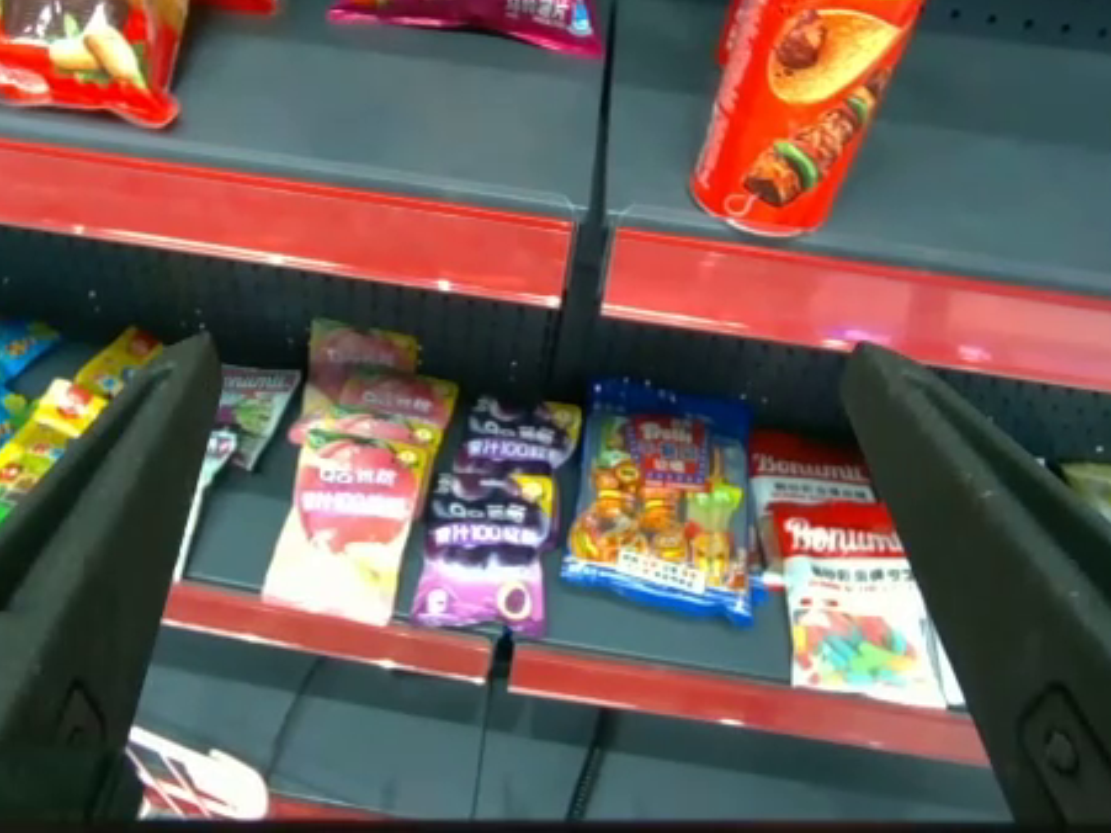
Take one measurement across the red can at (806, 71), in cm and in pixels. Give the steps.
Real size ~ 6.3 cm
Edge pixels: (735, 40), (878, 102)
Apparent size = sqrt((878 - 735)**2 + (102 - 40)**2) = 156 px
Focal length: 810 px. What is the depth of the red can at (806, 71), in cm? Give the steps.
Distance = focal length * real size / apparent size = 810 * 6.3 / 156 = 32.7 cm
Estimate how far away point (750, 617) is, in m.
0.670
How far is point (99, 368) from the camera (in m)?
0.792
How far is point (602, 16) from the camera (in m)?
0.524
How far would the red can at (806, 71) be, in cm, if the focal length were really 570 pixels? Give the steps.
Distance = focal length * real size / apparent size = 570 * 6.3 / 156 = 23.0 cm
